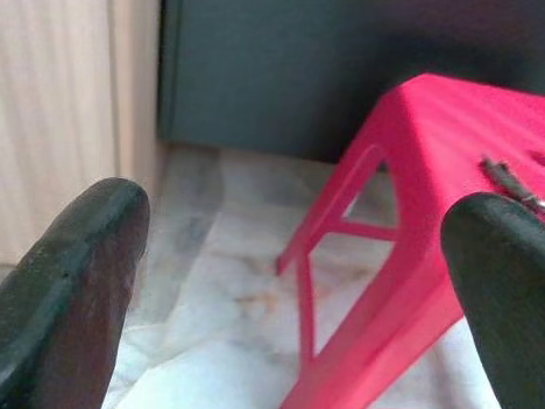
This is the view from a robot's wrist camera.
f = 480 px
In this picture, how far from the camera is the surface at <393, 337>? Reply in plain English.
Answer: The depth is 18.3in.
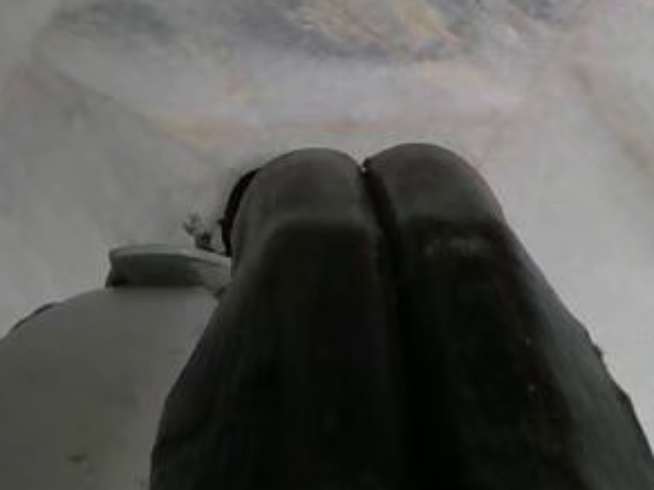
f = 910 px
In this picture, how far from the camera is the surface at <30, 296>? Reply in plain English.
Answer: The depth is 26.1in.
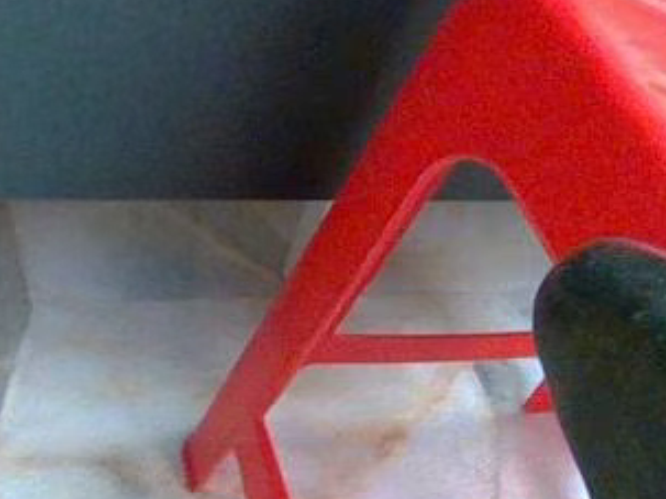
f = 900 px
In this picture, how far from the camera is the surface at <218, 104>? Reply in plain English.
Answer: The depth is 17.6in.
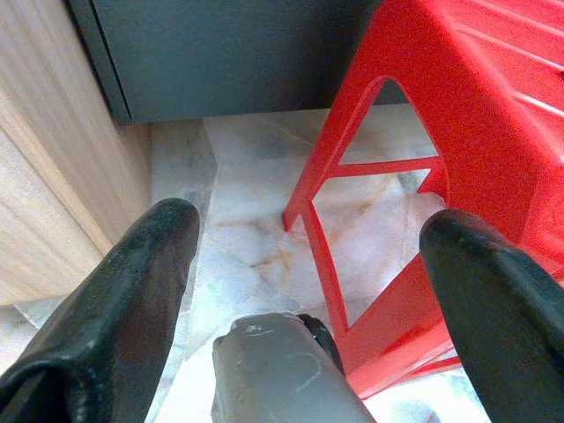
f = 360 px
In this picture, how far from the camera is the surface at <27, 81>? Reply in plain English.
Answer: The depth is 9.9in.
